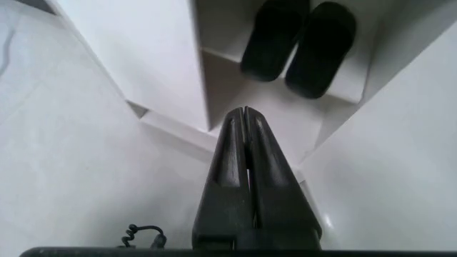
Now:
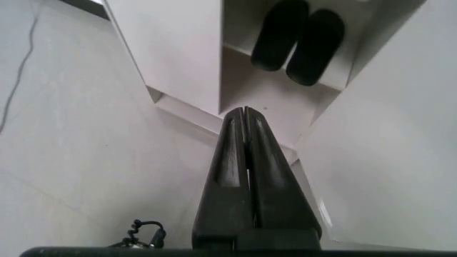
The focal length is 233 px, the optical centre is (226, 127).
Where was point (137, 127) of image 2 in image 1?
[121, 144]
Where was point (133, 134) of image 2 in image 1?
[116, 153]
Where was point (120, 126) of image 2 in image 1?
[102, 144]
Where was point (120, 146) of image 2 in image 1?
[102, 167]
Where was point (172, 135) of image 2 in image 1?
[160, 153]
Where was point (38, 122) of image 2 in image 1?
[12, 144]
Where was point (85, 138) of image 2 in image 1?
[63, 159]
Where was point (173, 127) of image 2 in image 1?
[161, 143]
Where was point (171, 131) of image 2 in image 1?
[159, 148]
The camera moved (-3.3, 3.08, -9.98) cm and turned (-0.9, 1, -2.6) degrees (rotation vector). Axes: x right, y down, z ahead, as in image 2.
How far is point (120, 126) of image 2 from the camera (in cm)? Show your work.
In image 1: (102, 144)
Lens distortion: small
Without the rotation = (102, 144) rotated by (0.9, -1, 2.6) degrees = (96, 135)
Shift in x = 96 − 120 = -24 px
Pixels from centre = 96 − 226 = -130 px
Depth = (focal length × move right − pixels from centre × move ahead) / shift = (233 × (-3.3) − (-130) × (-9.98)) / (-24) = (-768.9 − 1297.4) / (-24) = -2066.3 / (-24) = 86.1 cm
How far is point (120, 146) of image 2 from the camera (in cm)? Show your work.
In image 1: (102, 167)
Lens distortion: small
Without the rotation = (102, 167) rotated by (0.9, -1, 2.6) degrees = (95, 158)
Shift in x = 95 − 120 = -25 px
Pixels from centre = 95 − 226 = -131 px
Depth = (focal length × move right − pixels from centre × move ahead) / shift = (233 × (-3.3) − (-131) × (-9.98)) / (-25) = (-768.9 − 1307.38) / (-25) = -2076.28 / (-25) = 83.1 cm
